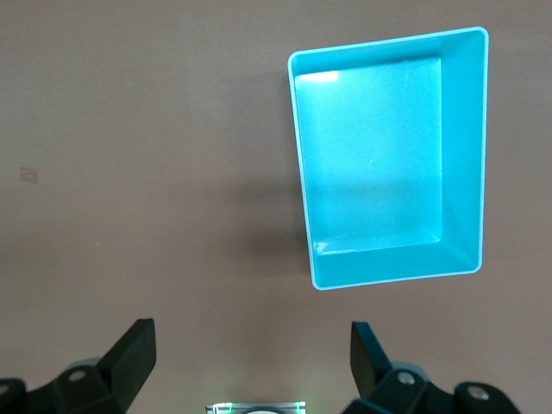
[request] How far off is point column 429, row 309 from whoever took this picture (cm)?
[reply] 59.3 cm
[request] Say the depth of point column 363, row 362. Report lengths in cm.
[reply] 12.5 cm
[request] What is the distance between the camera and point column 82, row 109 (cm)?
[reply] 51.4 cm
